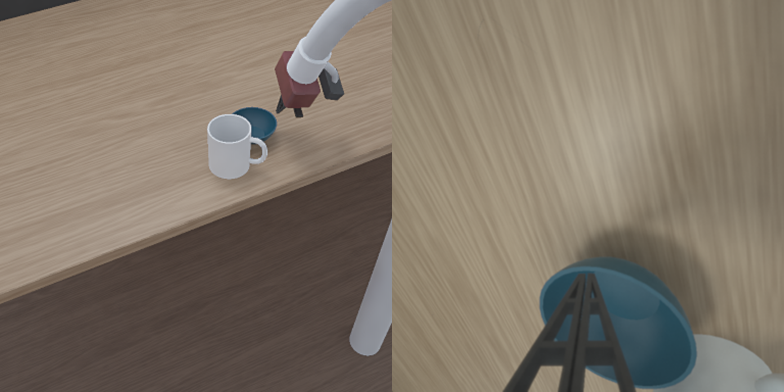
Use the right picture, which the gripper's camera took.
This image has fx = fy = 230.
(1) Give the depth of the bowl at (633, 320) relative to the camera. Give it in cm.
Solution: Around 18 centimeters
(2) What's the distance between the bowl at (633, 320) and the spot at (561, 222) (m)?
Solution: Around 0.10 meters
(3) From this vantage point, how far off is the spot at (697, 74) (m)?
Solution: Around 0.11 meters
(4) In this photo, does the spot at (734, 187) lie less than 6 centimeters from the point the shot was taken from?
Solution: Nope
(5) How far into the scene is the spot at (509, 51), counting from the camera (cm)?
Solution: Around 14 centimeters
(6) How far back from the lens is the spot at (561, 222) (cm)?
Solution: Around 18 centimeters
